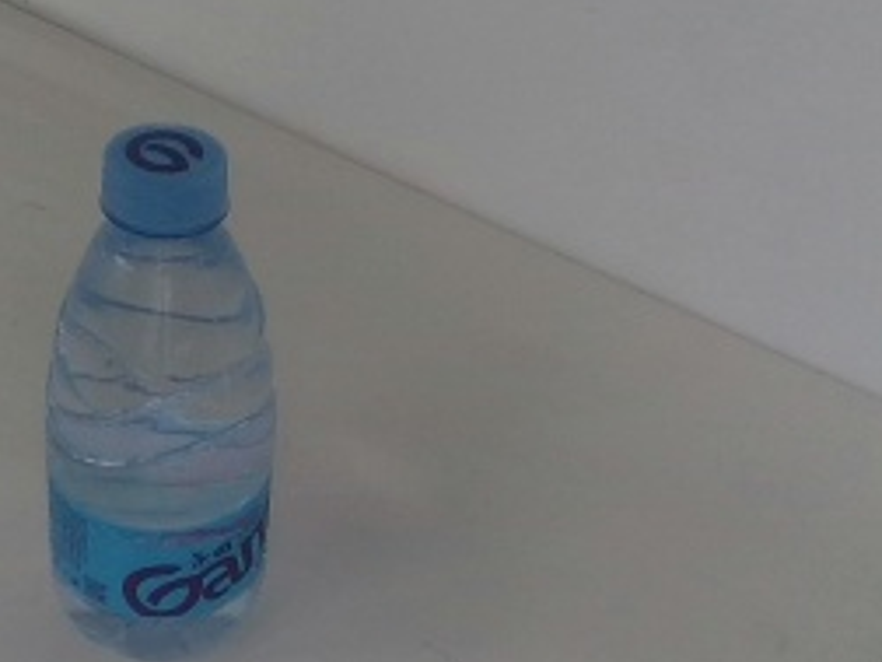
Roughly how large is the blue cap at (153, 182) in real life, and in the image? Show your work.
Physical span: about 3.0 cm
Edges: (103, 182), (225, 182)
Span in the image = 225 - 103 = 122 px
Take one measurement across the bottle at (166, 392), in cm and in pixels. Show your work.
Physical span: about 6.0 cm
Edges: (50, 392), (271, 392)
Span in the image = 271 - 50 = 221 px
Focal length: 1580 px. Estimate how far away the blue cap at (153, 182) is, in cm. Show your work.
Depth = focal length * physical span / span in the image = 1580 * 3.0 / 122 = 38.9 cm
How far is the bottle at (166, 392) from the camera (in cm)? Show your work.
Depth = focal length * physical span / span in the image = 1580 * 6.0 / 221 = 42.9 cm
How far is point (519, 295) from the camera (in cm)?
63.5
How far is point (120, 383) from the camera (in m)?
0.414
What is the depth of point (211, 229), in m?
0.396
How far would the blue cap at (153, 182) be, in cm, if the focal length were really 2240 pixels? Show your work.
Depth = focal length * physical span / span in the image = 2240 * 3.0 / 122 = 55.1 cm
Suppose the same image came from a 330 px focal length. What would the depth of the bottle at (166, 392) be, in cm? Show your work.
Depth = focal length * physical span / span in the image = 330 * 6.0 / 221 = 9.0 cm
